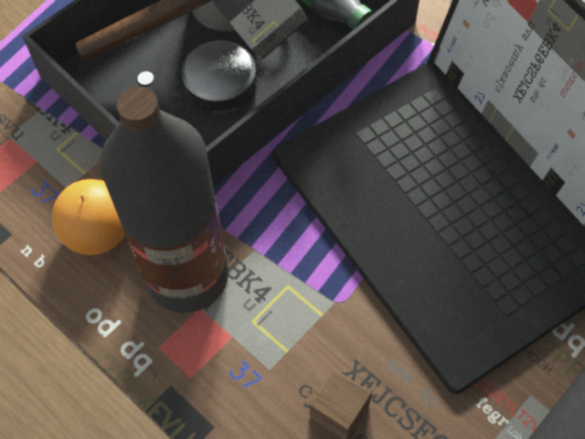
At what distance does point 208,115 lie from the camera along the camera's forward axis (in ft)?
3.327

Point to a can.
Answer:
(219,77)

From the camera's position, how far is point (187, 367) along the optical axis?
0.878 meters

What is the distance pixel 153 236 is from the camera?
749 mm

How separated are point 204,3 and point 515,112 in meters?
0.365

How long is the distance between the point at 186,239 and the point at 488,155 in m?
0.385

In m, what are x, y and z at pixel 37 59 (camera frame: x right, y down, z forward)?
(-0.292, -0.182, 1.001)

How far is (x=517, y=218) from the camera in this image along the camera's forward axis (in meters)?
0.936

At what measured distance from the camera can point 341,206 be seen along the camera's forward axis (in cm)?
94.7

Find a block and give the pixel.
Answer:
(340, 404)

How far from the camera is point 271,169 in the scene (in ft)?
3.225

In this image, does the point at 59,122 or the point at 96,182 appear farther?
the point at 59,122

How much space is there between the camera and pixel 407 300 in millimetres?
895

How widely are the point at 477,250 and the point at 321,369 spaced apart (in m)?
0.208

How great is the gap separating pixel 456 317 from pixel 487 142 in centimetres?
21.6

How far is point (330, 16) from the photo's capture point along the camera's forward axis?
1.051 metres

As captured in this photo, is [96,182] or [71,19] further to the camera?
[71,19]

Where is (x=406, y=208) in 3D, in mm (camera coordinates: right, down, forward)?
(123, -12, 945)

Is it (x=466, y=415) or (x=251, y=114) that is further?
(x=251, y=114)
